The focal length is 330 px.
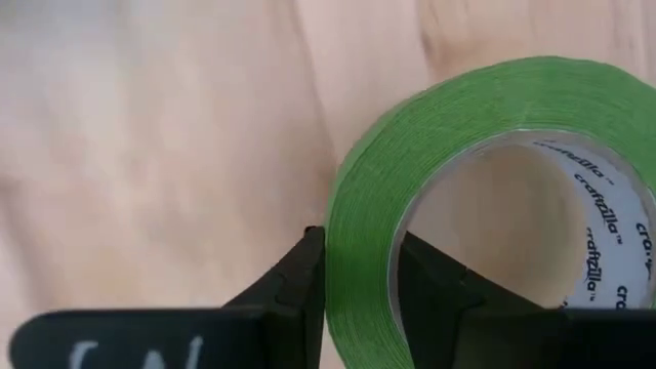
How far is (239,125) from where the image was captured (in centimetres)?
13.7

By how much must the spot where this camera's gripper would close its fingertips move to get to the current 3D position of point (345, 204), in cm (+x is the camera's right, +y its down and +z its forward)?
(-0.6, -1.4, -1.6)

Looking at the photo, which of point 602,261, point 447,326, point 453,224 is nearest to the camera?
point 447,326

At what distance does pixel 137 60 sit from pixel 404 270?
129 millimetres

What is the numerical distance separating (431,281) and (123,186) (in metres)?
0.13

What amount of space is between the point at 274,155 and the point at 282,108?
0.02 m

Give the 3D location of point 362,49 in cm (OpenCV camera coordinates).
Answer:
(1.3, -5.7, 13.6)

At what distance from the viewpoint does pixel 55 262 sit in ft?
0.46

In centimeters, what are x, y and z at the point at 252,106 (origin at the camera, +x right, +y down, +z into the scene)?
(-3.2, -3.4, 13.7)

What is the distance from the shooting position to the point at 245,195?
14.1 centimetres

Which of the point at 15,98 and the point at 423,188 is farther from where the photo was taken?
the point at 15,98

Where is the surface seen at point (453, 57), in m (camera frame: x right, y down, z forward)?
(0.052, -0.055, 0.139)

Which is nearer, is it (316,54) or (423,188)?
(423,188)

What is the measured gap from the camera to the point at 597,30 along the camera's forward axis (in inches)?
5.57

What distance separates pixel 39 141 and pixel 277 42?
0.10 m

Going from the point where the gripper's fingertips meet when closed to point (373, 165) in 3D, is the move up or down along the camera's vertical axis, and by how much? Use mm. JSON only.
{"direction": "up", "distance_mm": 25}

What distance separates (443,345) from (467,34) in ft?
0.41

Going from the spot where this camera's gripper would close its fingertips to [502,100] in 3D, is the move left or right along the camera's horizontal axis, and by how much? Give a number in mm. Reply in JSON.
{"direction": "right", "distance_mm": 38}

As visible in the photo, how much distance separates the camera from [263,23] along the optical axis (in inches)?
5.24

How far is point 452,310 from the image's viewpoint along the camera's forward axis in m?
0.06

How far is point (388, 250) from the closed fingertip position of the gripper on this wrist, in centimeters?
1.6

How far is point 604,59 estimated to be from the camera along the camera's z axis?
143 millimetres

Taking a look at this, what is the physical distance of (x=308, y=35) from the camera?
134 mm

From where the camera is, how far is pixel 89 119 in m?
0.13

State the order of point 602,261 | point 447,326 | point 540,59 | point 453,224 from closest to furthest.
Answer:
point 447,326, point 540,59, point 602,261, point 453,224

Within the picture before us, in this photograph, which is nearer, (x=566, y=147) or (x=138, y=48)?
(x=566, y=147)

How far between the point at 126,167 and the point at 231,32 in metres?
0.07
